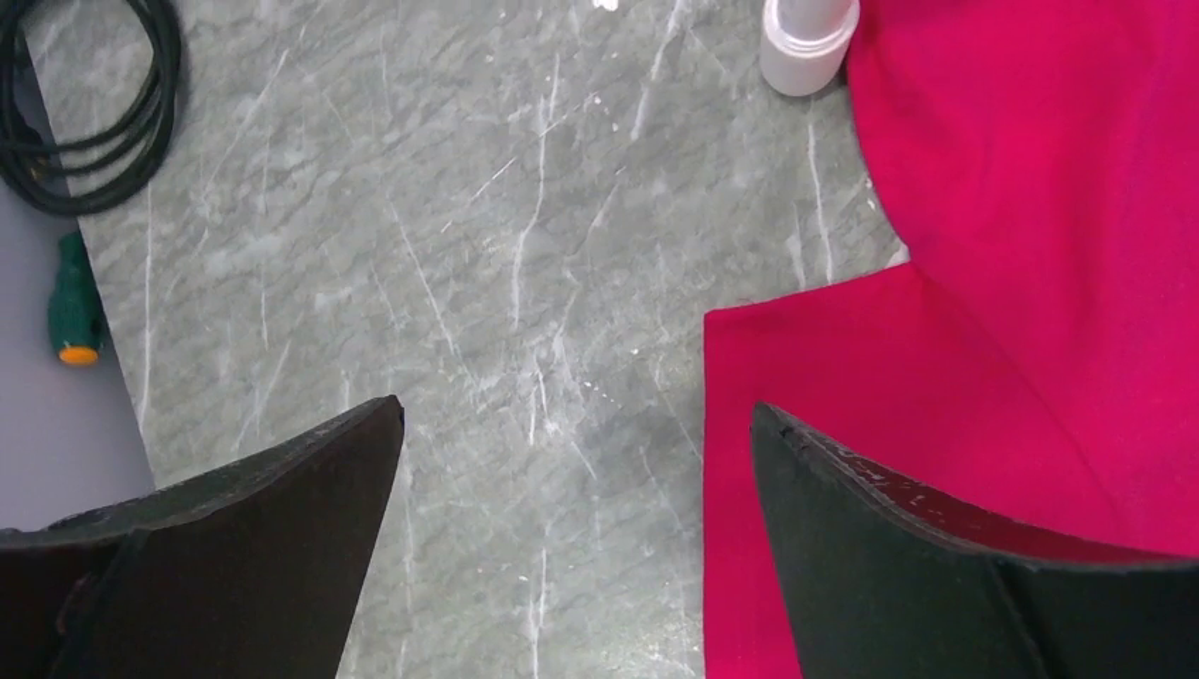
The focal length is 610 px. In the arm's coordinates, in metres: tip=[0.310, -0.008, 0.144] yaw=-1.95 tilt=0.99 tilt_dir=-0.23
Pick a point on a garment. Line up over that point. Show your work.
Garment: pixel (993, 364)
Where the gripper would land: (646, 405)
Offset right in the picture ≈ 0.140 m
Offset up in the picture ≈ 0.018 m
Picture right, in the arm's axes = (cos(yaw), sin(yaw)) = (cos(-1.95), sin(-1.95)) = (-0.370, -0.929)
Picture up, in the arm's axes = (-sin(yaw), cos(yaw)) = (0.929, -0.370)
Move = offset right × picture right + offset up × picture up = 0.140 × (-0.370, -0.929) + 0.018 × (0.929, -0.370) = (-0.035, -0.137) m
New position = tip + move = (0.310, -0.008) + (-0.035, -0.137) = (0.275, -0.145) m
Length of the move = √((-0.035)² + (-0.137)²) = 0.141 m
Lined up before the move (within 0.02 m)? 0.141 ≥ 0.02, so no
